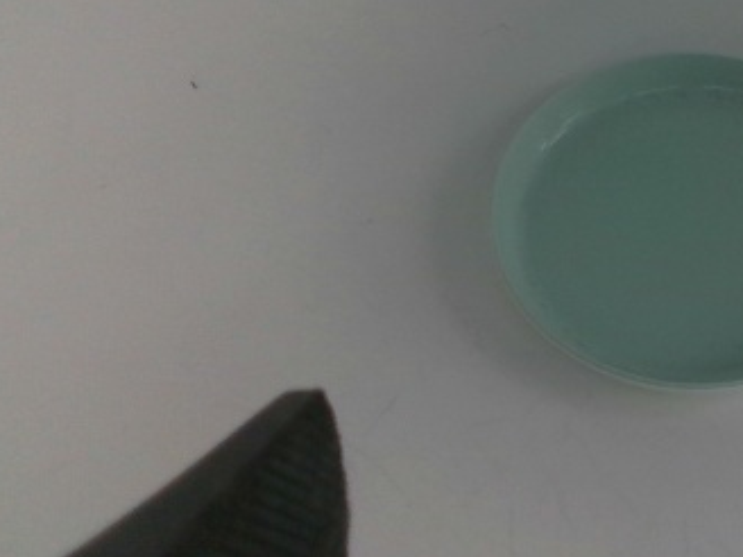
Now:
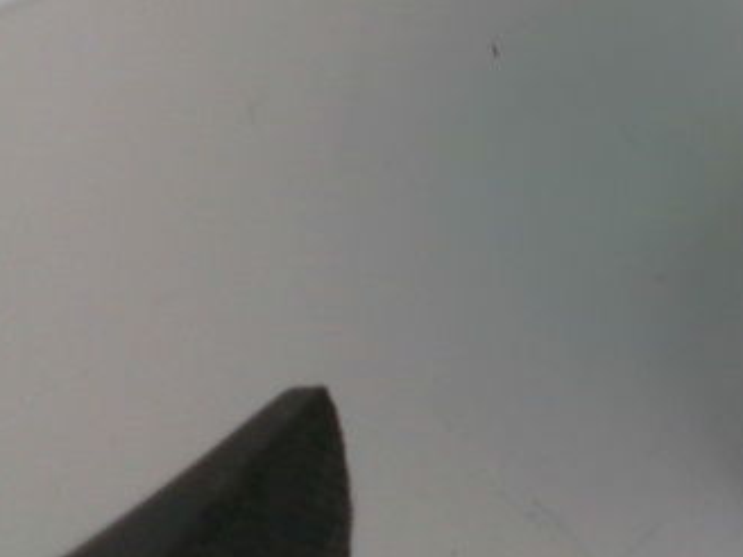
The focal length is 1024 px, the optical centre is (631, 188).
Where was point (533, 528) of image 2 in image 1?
hidden
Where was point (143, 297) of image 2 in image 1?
out of view
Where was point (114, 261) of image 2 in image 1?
out of view
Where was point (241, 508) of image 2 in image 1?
on the gripper
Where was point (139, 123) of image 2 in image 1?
out of view
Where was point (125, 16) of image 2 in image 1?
out of view
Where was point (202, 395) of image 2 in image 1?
out of view
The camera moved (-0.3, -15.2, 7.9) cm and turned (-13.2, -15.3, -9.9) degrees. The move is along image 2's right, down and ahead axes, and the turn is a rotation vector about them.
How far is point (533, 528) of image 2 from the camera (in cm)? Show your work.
Match in image 1: hidden, so can't triangulate
Depth by eye ~ 39.1 cm
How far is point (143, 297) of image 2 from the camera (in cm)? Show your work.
Match in image 1: out of view, so can't triangulate
Depth by eye ~ 45.3 cm
